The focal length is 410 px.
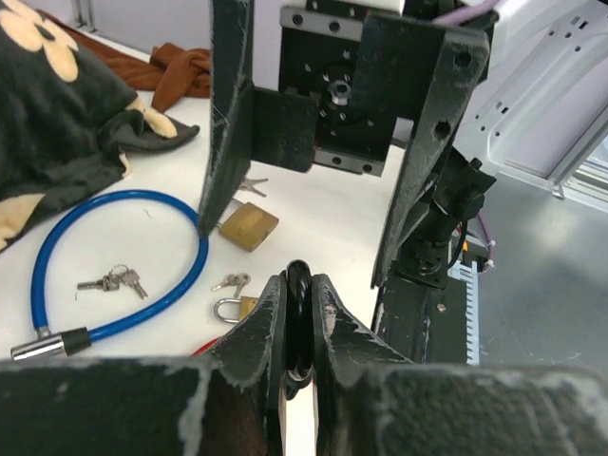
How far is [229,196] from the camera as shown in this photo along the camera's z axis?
23.0 cm

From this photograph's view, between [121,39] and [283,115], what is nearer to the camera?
[283,115]

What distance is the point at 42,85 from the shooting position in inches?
17.92

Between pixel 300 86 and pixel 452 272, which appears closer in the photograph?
pixel 300 86

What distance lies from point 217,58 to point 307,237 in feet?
1.180

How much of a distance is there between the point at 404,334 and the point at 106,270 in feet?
1.127

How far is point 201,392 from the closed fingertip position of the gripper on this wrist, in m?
0.116

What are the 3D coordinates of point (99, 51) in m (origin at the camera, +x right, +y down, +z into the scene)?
(-0.362, -0.312, 0.723)

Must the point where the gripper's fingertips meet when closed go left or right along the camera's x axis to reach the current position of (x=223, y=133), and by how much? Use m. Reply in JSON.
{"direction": "left", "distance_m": 0.040}

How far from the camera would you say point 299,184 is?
0.623 metres

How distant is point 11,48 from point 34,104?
57mm

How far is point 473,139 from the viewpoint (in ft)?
1.578

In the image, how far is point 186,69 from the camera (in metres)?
0.684

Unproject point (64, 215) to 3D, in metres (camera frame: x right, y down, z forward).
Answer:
(-0.285, -0.015, 0.486)

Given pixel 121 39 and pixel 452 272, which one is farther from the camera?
pixel 121 39

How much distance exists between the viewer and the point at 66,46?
497 millimetres

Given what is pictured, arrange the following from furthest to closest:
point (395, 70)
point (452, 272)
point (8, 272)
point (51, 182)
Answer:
point (452, 272) → point (51, 182) → point (8, 272) → point (395, 70)

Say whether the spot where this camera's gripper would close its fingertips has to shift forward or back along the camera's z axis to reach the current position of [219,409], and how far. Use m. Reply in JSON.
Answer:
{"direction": "back", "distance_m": 0.116}

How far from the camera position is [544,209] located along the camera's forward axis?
73.1 centimetres

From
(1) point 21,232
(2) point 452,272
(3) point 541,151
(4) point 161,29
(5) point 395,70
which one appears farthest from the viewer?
(4) point 161,29

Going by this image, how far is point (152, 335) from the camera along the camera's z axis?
0.410m

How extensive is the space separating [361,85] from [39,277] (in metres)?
0.380

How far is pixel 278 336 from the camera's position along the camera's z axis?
0.089m

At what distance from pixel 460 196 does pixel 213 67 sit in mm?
383

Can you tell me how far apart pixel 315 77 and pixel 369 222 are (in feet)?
1.256

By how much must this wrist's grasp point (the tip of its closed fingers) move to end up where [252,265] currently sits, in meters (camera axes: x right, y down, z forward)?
(-0.062, 0.026, 0.349)

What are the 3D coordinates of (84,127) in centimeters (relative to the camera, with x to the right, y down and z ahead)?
(-28.3, -12.9, 52.8)
